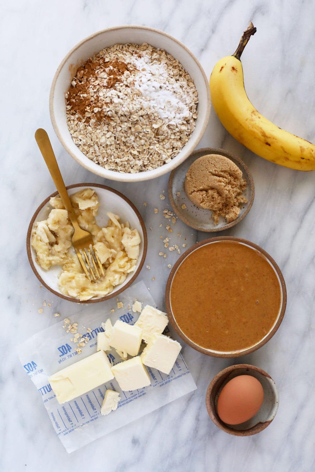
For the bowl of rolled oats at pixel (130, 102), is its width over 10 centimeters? yes
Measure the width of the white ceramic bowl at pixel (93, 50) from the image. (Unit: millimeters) 162 millimeters
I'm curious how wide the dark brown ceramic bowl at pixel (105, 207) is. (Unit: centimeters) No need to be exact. 13 centimeters
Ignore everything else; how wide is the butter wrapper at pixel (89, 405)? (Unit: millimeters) 153 millimeters
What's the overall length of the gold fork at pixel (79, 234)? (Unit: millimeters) 180 millimeters
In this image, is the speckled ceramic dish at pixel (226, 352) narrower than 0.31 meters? yes
